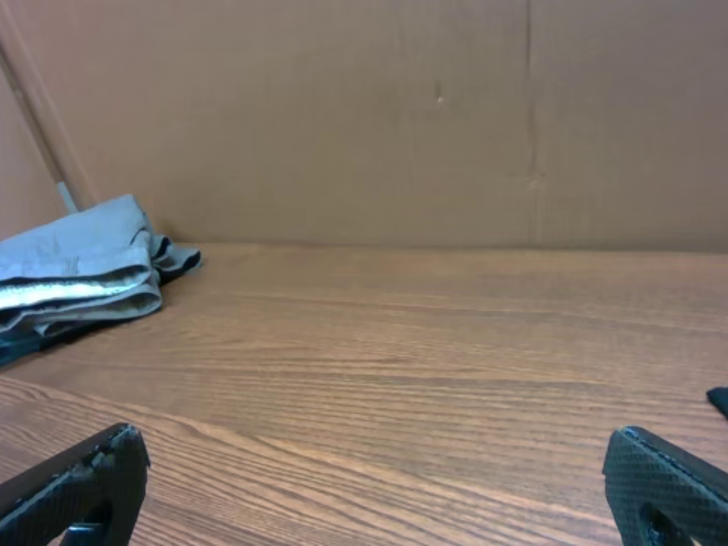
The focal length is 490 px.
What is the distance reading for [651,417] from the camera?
1.100ft

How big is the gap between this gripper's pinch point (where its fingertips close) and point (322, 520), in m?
0.25

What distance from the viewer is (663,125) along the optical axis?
491 millimetres

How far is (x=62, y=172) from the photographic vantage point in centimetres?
96.9

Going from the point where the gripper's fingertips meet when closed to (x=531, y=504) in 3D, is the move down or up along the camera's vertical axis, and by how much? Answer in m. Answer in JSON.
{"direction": "down", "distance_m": 0.105}

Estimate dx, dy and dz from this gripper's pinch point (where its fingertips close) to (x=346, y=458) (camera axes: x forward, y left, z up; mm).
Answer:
(258, 14, -99)

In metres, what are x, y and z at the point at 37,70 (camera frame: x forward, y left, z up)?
(0.848, 0.561, 0.348)

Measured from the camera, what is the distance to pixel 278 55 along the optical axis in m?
0.62

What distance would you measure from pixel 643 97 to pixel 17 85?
1.01 metres

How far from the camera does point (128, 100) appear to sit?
2.573 feet

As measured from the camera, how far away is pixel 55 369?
1.783 feet

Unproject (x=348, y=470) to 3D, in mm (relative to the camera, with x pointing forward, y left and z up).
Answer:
(343, 11, -138)

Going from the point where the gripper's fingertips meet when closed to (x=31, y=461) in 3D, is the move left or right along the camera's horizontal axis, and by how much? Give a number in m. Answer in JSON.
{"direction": "left", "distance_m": 0.277}

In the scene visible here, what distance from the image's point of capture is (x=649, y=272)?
51.6 cm

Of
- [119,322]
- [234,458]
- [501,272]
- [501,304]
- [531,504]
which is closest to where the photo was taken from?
[531,504]

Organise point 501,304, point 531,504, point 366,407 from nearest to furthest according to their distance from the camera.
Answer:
point 531,504 → point 366,407 → point 501,304

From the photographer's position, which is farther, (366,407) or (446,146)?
(446,146)

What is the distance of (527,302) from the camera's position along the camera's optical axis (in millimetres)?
505

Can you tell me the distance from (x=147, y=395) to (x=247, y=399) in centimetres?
10.8

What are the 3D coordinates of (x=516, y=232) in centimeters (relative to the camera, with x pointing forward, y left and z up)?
(61.7, -19.3, 5.1)

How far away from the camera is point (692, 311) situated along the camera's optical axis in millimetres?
439

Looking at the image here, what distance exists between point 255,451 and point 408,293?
26.0 cm

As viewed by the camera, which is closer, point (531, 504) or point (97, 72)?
point (531, 504)

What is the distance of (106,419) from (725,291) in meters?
0.59

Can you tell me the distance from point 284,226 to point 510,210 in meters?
0.35

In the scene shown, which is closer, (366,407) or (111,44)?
(366,407)

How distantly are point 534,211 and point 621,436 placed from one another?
0.54m
